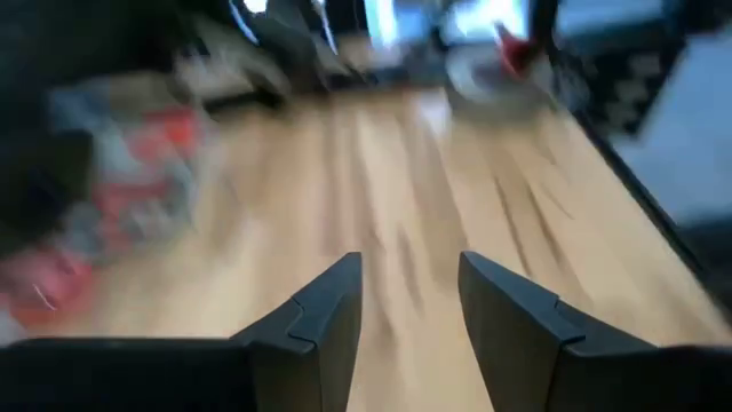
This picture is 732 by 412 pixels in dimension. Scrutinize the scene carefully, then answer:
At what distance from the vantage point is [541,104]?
47.9cm

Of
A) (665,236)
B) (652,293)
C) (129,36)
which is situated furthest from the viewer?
(665,236)

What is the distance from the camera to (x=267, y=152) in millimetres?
532

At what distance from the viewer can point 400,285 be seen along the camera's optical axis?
1.197 feet

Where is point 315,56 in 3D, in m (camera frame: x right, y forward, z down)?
(-0.083, 0.562, -0.233)

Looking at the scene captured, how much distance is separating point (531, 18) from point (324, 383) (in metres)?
0.57

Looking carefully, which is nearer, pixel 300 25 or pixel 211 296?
pixel 211 296

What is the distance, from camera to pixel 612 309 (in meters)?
0.32

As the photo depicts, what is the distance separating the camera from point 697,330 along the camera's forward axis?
0.30m

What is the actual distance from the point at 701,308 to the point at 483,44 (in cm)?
46.7

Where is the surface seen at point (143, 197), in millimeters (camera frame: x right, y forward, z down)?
(-293, 476, -16)

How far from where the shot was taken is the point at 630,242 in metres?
0.36

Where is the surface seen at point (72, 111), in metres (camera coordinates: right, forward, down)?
(-0.129, 0.159, -0.043)

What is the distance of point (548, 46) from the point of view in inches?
17.17

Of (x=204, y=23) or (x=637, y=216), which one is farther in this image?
(x=637, y=216)

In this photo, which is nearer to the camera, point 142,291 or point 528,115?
point 142,291

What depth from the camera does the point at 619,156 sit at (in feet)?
1.43

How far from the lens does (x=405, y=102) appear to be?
22.26 inches

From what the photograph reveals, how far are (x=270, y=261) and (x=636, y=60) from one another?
61.8cm

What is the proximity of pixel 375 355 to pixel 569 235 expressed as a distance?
9.01 inches

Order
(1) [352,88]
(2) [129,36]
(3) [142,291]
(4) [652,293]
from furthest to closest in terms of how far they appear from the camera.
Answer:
(1) [352,88], (3) [142,291], (4) [652,293], (2) [129,36]

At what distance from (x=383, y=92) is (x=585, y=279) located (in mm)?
398

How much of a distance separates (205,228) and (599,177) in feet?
1.54
